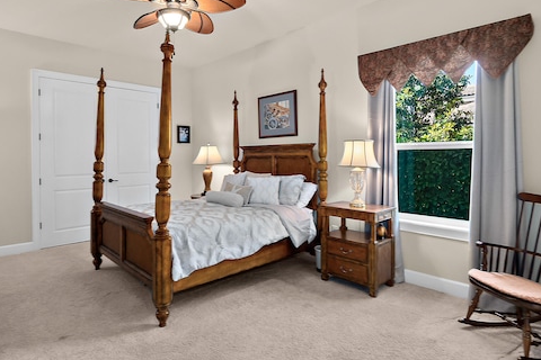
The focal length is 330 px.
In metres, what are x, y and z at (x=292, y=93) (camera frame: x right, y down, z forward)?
(0.28, -1.14, 4.32)

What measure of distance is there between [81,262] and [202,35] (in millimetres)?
3259

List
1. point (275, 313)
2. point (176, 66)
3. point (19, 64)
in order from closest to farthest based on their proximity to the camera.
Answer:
point (275, 313)
point (19, 64)
point (176, 66)

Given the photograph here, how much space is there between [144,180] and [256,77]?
8.24 feet

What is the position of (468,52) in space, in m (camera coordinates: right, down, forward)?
(1.67, -1.09, 2.88)

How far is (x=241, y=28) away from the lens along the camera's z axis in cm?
405

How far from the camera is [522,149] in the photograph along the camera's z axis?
275 cm

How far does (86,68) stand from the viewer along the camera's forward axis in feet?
15.2

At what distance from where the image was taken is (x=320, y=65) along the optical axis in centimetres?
400

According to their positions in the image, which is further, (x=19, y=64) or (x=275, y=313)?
(x=19, y=64)

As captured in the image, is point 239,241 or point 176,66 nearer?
point 239,241

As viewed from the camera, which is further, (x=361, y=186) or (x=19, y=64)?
(x=19, y=64)

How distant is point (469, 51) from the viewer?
2864 millimetres

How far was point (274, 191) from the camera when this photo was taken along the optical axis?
3792mm

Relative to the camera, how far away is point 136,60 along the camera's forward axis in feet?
16.9

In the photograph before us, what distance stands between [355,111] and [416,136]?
0.68 m

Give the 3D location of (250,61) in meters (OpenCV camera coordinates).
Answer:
(-0.31, -1.80, 4.85)

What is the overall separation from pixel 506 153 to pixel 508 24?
3.37 feet

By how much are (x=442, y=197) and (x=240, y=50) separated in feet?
11.2

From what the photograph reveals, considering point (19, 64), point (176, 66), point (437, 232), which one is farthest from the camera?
point (176, 66)

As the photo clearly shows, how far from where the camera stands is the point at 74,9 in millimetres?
3350

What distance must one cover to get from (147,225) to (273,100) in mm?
2691

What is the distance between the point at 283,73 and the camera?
14.5ft
